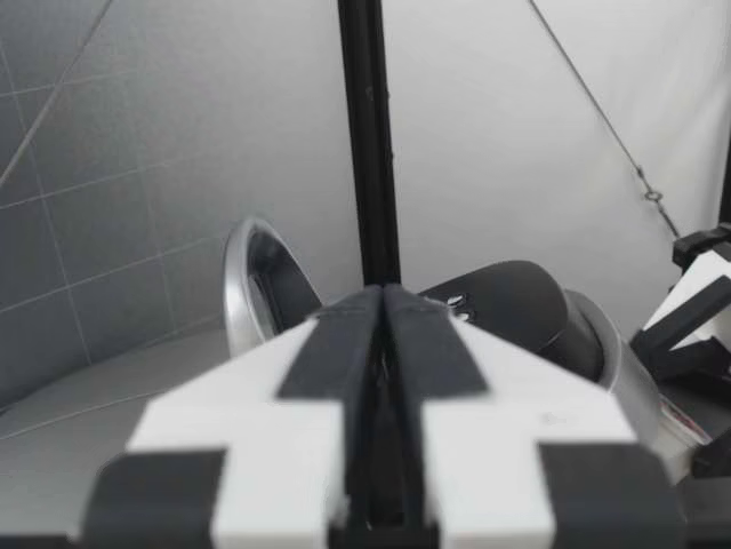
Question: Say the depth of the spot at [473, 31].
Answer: about 50.0 cm

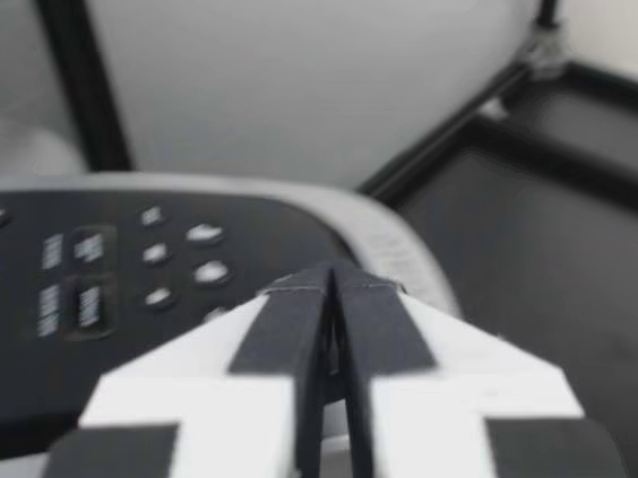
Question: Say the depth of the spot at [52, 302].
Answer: about 16.7 cm

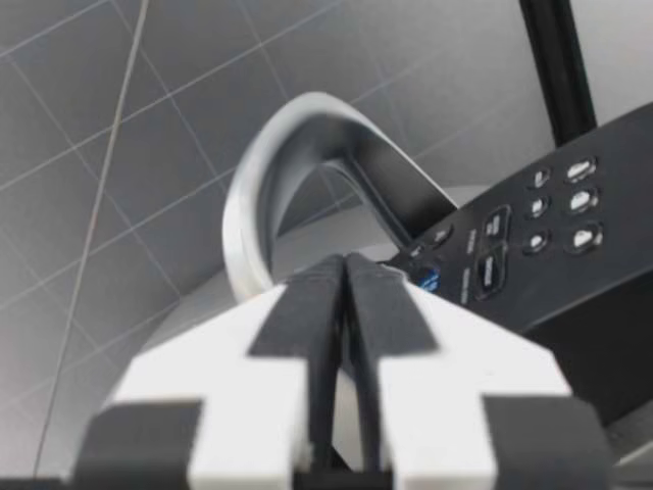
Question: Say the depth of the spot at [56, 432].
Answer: about 33.9 cm

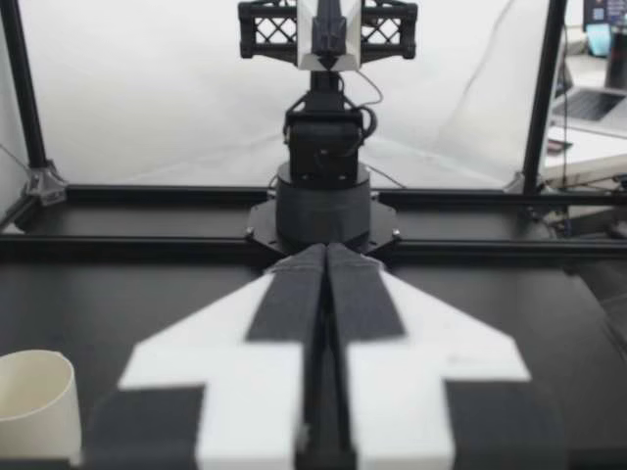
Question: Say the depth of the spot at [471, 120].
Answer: about 86.0 cm

